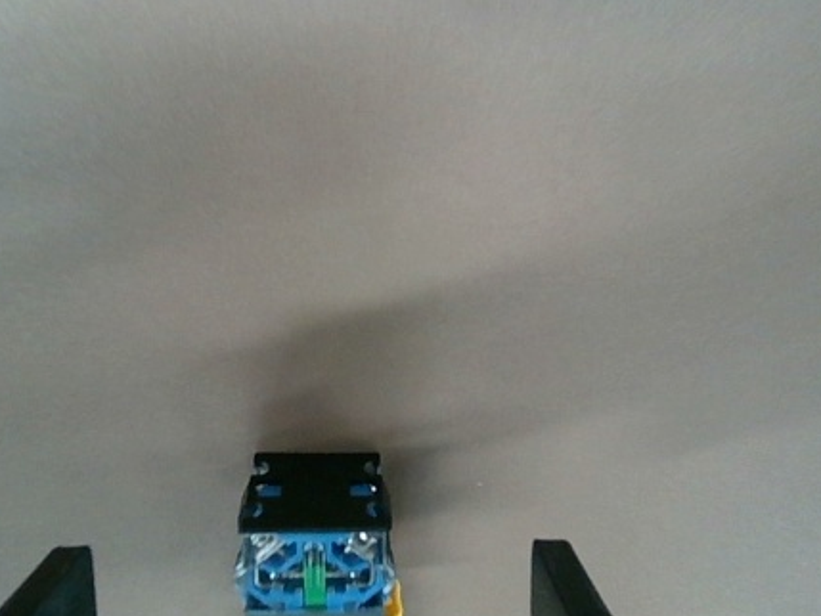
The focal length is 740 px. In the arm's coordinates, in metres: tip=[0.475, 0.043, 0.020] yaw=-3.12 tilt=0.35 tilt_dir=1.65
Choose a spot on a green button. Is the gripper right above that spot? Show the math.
Green button: pixel (314, 578)
Spot straight below the gripper: (318, 543)
Error right in the image ≈ -0.001 m
Error up in the image ≈ -0.009 m
Image right, in the arm's axes = (cos(yaw), sin(yaw)) = (cos(-3.12), sin(-3.12)) = (-1.000, -0.022)
Image up, in the arm's axes = (-sin(yaw), cos(yaw)) = (0.022, -1.000)
Move = error right × image right + error up × image up = -0.001 × (-1.000, -0.022) + (-0.009) × (0.022, -1.000) = (0.001, 0.009) m
Goal = tip + move = (0.475, 0.043) + (0.001, 0.009) = (0.476, 0.052) m
Distance to move = √(0.001² + 0.009²) = 0.009 m
Lined up (within 0.02 m)? 0.009 < 0.02, so yes
